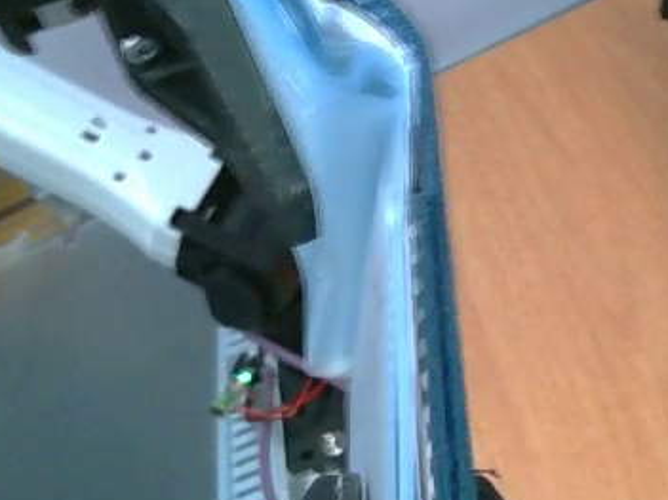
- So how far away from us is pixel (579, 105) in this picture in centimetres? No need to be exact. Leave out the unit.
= 55
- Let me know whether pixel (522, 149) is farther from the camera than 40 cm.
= yes
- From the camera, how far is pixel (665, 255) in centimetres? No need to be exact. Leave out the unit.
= 43
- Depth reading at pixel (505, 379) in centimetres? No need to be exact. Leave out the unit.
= 43
